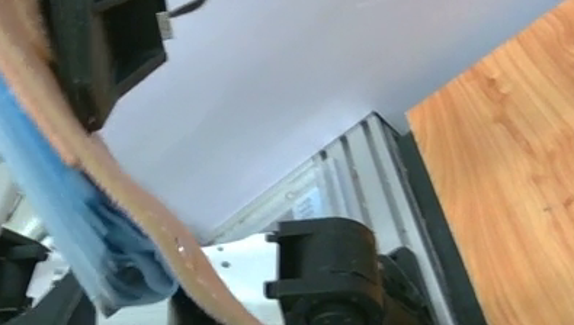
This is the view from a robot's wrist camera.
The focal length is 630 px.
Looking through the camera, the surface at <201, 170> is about 0.773 m away.
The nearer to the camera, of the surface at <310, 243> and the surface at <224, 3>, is the surface at <310, 243>.
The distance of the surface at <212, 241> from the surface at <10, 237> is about 0.363 m.
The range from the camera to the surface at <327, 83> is 0.718 m.
